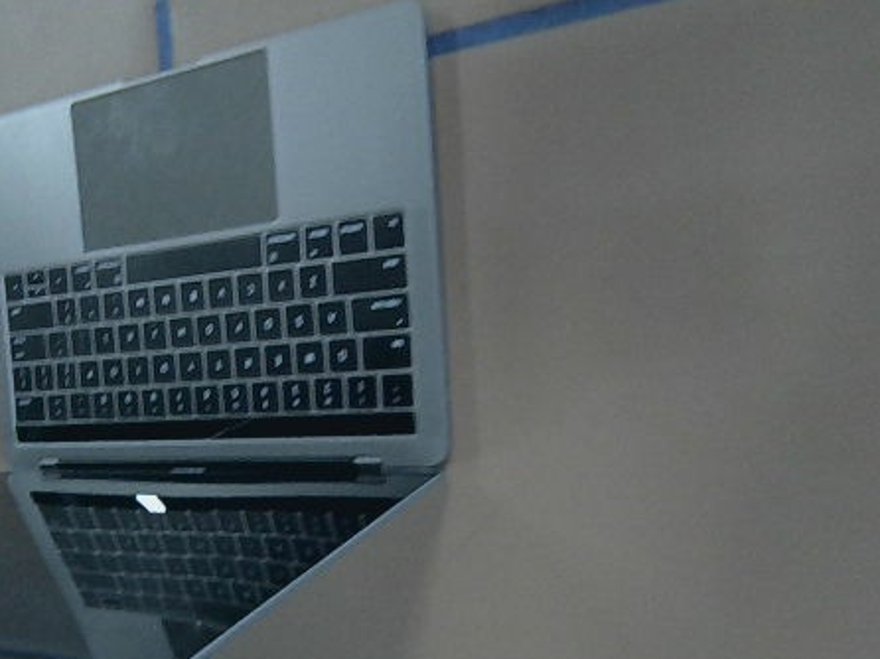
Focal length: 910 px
depth at the keyboard seen at (x=273, y=334): 46 cm
the keyboard seen at (x=273, y=334) width across: 10 cm
